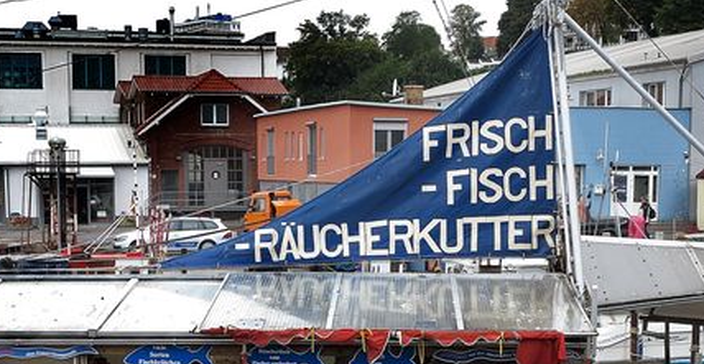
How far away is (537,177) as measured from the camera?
10370 mm

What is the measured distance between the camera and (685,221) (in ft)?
122

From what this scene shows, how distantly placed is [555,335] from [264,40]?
1797 inches

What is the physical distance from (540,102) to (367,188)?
6.38ft

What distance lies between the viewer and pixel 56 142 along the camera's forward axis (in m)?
34.9

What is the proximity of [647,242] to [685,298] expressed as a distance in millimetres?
1194

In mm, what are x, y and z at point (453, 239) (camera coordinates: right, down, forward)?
(1031, 590, 10390)

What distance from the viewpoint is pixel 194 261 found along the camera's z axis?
34.9ft

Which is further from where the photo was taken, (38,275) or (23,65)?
(23,65)

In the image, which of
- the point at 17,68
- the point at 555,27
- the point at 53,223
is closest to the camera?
the point at 555,27

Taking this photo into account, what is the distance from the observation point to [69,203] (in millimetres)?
45479

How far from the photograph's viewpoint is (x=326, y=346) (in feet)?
29.1

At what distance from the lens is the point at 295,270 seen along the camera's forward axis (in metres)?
11.5

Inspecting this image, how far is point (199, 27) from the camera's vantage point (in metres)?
55.5

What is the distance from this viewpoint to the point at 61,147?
1345 inches

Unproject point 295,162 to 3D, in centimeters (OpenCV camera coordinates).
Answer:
(-237, -81, 4270)

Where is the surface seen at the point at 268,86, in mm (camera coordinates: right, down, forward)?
(-3993, -4559, 49250)

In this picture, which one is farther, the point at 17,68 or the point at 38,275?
the point at 17,68

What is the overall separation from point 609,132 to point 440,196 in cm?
2752

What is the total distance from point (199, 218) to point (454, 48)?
28765mm

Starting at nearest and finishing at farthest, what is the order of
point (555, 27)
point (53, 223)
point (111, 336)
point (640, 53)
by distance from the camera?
1. point (111, 336)
2. point (555, 27)
3. point (53, 223)
4. point (640, 53)

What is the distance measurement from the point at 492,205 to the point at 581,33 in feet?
6.41

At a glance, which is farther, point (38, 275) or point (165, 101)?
point (165, 101)
